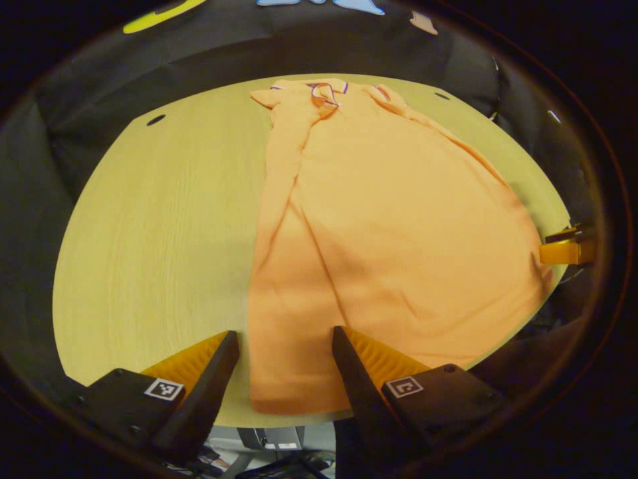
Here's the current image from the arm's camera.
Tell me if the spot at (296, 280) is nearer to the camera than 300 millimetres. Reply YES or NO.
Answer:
YES
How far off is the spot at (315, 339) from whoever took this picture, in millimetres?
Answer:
133 millimetres
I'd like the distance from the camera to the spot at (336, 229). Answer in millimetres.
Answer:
174 millimetres
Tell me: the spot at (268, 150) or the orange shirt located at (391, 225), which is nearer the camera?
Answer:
the orange shirt located at (391, 225)
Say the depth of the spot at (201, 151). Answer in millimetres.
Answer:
245 millimetres
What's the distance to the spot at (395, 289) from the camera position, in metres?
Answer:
0.150 metres
